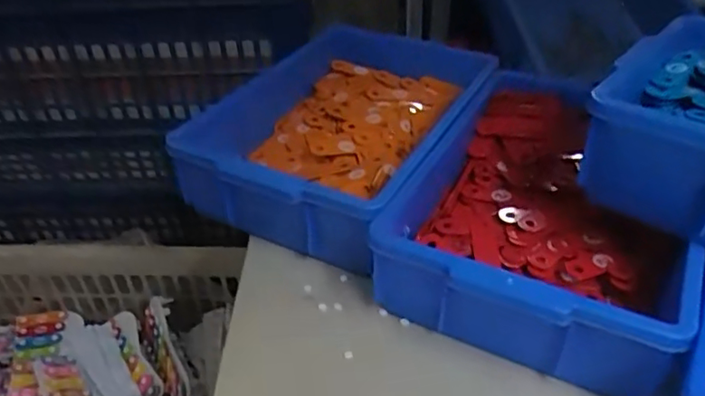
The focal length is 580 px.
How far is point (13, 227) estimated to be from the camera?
1.219 metres

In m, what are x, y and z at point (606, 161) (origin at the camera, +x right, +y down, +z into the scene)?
(0.203, -0.029, 0.472)

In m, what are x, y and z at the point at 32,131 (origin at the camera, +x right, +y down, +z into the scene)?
(-0.599, -0.124, 1.082)

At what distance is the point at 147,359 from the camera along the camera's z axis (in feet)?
3.377

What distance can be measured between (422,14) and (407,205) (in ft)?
1.755

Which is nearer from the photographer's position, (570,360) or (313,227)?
(570,360)

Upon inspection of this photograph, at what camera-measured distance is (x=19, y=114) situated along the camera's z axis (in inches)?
41.67

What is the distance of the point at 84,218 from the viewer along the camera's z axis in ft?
3.953

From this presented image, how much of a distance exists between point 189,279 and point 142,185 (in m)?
0.254

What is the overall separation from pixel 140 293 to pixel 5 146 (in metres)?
0.380

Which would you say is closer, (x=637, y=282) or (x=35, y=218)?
(x=637, y=282)

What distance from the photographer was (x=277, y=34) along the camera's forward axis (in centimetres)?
98.5

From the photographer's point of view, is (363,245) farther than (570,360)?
Yes

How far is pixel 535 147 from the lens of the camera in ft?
2.059

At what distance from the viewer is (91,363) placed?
3.243 feet

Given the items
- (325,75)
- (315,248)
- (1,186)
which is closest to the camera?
(315,248)

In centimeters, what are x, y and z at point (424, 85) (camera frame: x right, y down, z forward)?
(9.7, -15.1, 79.3)

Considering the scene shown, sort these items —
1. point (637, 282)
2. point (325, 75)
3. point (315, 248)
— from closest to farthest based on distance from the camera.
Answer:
1. point (637, 282)
2. point (315, 248)
3. point (325, 75)

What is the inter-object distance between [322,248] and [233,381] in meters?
0.161

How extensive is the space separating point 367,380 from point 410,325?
6.7 cm

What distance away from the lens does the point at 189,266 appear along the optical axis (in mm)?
1027

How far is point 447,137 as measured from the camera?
60.3 cm

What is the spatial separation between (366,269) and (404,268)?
11.3cm
